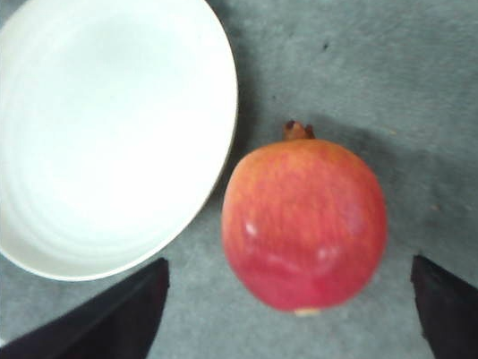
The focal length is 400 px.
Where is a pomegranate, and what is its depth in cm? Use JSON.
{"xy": [304, 224], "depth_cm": 15.4}
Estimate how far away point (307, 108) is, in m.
0.24
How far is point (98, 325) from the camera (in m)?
0.09
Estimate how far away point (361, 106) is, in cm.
22.9
